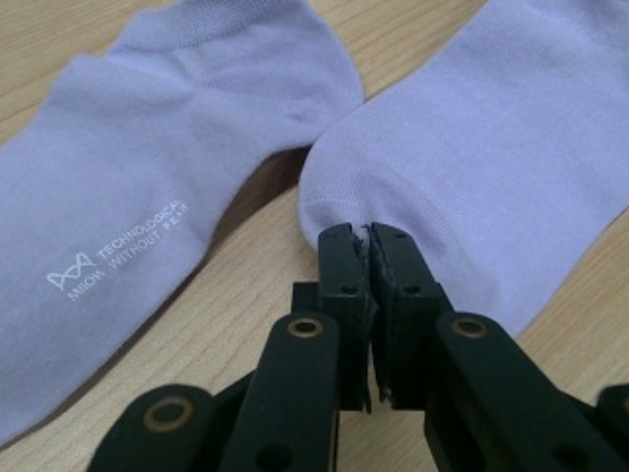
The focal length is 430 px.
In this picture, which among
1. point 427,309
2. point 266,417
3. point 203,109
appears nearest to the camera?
point 266,417

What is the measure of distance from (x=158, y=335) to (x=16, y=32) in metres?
0.134

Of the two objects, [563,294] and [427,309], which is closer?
[427,309]

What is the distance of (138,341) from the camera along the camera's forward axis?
0.124 meters

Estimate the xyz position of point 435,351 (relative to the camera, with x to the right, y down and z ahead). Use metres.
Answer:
(0.020, 0.019, 0.071)

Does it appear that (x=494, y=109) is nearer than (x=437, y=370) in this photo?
No

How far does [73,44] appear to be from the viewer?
6.42 inches

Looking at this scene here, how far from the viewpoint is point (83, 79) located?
5.64 inches

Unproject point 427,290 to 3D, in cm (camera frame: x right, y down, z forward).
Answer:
(2.0, 1.0, 7.6)

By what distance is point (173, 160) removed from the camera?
0.459 ft

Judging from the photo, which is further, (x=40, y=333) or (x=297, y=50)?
(x=297, y=50)

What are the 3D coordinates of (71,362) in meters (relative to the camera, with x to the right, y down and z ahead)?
(-0.066, 0.034, 0.116)

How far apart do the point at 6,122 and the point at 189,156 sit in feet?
0.230

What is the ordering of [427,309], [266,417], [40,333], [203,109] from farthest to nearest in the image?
[203,109]
[40,333]
[427,309]
[266,417]

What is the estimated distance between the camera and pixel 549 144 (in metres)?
0.140

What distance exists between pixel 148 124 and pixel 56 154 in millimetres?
32

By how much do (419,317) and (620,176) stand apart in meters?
0.109

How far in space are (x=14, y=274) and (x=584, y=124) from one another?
7.29 inches

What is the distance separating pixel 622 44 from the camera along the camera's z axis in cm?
16.2

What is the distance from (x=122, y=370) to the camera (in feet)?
0.397

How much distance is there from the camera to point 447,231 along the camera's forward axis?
0.115 metres

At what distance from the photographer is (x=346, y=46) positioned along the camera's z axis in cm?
16.6

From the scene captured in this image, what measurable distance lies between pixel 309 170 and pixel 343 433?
0.239ft
